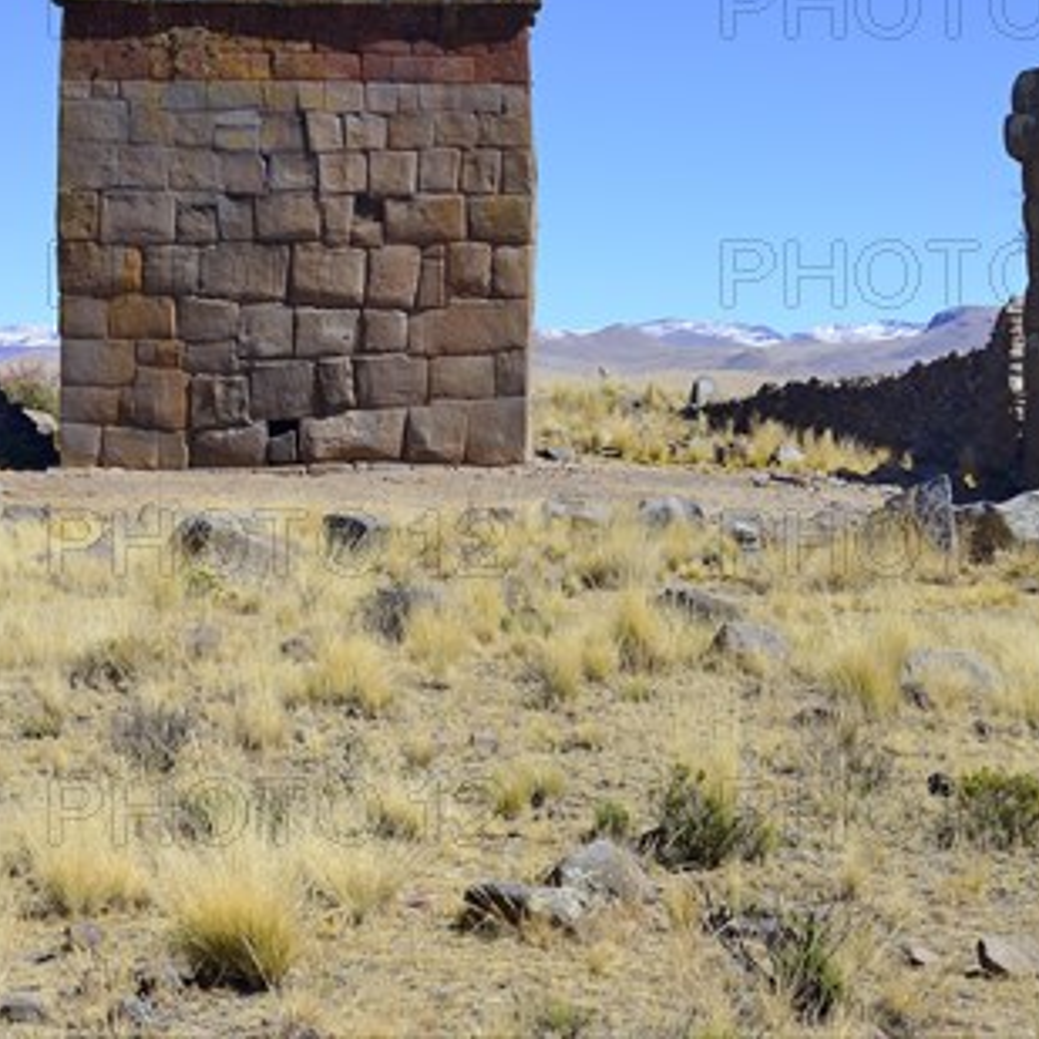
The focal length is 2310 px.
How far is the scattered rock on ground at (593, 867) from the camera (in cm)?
796.5
